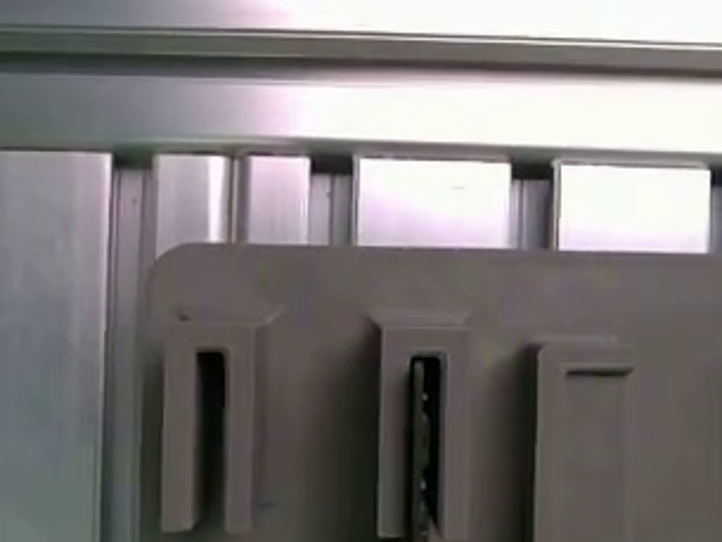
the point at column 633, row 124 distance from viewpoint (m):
0.187
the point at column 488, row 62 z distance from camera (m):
0.187
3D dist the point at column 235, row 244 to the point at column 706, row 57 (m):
0.099
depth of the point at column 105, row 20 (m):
0.183
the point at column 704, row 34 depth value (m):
0.186
